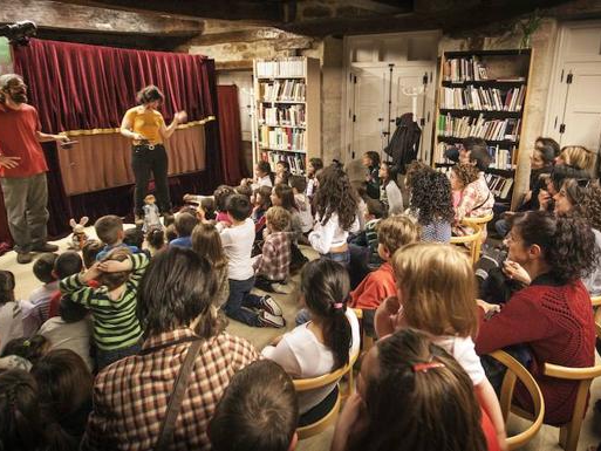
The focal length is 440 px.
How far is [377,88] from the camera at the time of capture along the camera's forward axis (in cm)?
639

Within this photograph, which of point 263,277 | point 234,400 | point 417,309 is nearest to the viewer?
point 234,400

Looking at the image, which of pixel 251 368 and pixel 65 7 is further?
pixel 65 7

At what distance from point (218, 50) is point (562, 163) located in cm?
531

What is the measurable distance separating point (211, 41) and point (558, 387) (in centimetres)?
687

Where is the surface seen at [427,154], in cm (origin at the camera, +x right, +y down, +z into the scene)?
(181, -102, 625)

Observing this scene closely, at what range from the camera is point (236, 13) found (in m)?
4.59

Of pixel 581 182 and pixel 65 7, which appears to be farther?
pixel 65 7

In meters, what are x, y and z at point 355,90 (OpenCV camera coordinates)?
(0.83, -2.04, 6.60)

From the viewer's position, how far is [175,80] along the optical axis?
6217 mm

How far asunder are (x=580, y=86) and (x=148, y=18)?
5.89m

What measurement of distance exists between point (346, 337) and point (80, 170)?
4842 mm

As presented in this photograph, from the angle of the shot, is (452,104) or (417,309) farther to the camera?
(452,104)

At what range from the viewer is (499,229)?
446cm

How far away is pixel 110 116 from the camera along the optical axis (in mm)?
5533

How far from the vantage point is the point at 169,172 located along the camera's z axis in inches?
256

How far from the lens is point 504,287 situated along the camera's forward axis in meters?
2.39

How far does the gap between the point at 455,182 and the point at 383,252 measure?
71.9 inches

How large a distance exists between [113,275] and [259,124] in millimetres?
5110

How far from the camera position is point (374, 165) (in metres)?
5.21

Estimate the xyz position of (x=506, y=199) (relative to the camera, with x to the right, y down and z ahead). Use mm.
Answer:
(2503, -313, 5324)

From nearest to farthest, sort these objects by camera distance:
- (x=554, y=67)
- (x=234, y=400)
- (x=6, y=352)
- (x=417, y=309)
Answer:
1. (x=234, y=400)
2. (x=417, y=309)
3. (x=6, y=352)
4. (x=554, y=67)

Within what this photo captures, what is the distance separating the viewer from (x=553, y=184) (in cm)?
367
